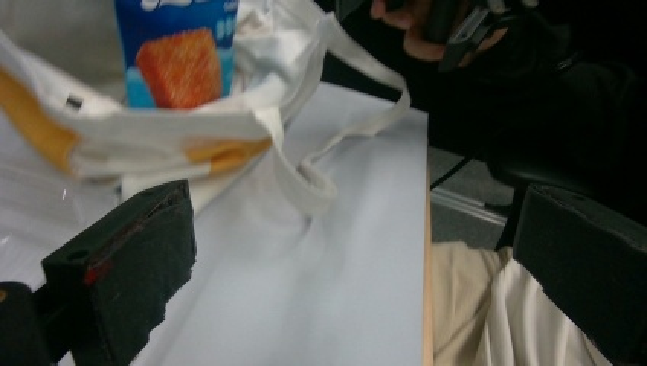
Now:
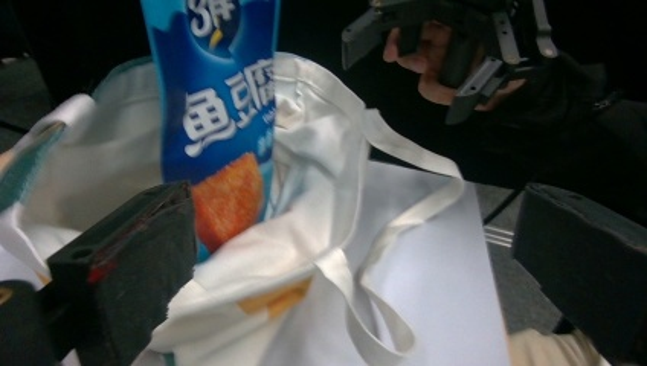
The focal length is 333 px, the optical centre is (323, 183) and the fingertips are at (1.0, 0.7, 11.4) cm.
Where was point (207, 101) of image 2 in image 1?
out of view
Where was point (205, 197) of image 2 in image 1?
[161, 58]
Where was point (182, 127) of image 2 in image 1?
out of view
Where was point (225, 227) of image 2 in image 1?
[180, 96]
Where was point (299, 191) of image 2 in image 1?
[257, 88]
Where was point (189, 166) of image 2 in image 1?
[143, 18]
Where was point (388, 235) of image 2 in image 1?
[336, 137]
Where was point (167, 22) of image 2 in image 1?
out of view
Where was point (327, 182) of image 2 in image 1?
[283, 85]
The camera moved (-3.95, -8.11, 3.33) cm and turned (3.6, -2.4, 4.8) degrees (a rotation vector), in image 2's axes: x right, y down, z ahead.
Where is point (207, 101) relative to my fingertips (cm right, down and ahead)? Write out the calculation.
Same point in image 1: out of view, so can't triangulate
Depth ≈ 21.4 cm
Right of the camera = (x - centre x) * depth / focal length = (207 - 323) * 21.4 / 333 = -7.5 cm
Down from the camera = (y - centre y) * depth / focal length = (101 - 183) * 21.4 / 333 = -5.3 cm
From the fingertips = (right, down, depth) - fingertips = (-7.5, -5.3, 21.4) - (1.0, 0.7, 11.4) = (-8.5, -6.0, 10.0) cm
Between the fingers? no
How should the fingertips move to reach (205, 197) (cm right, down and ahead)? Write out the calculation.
Same point in image 1: (161, 58)
Lens distortion: small
Without the rotation = (161, 58) rotated by (-3.6, 2.4, -4.8) degrees = (172, 96)
Parallax in y = 96 - 197 = -101 px
Pixels from centre = 96 - 183 = -87 px
Depth = (focal length * move down - pixels from centre * move ahead) / parallax = (333 * (-8.11) - (-87) * 3.33) / (-101) = (-2700.63 - (-289.71)) / (-101) = -2410.92 / (-101) = 23.9 cm
Right of the camera = (x - centre x) * depth / focal length = (205 - 323) * 23.9 / 333 = -8.5 cm
Down from the camera = (y - centre y) * depth / focal length = (197 - 183) * 23.9 / 333 = 1.0 cm
From the fingertips = (right, down, depth) - fingertips = (-8.5, 1.0, 23.9) - (1.0, 0.7, 11.4) = (-9.5, 0.3, 12.5) cm
Between the fingers? no
